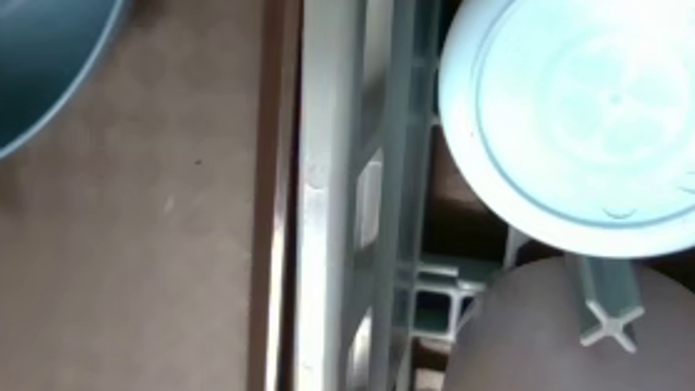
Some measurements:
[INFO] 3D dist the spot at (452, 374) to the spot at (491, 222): 5.6 centimeters
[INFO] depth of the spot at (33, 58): 25.4 centimeters
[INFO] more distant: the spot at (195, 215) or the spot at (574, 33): the spot at (195, 215)
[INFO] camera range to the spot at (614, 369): 18.2 centimeters
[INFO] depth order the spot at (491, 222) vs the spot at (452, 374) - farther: the spot at (491, 222)
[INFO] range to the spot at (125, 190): 27.2 centimeters
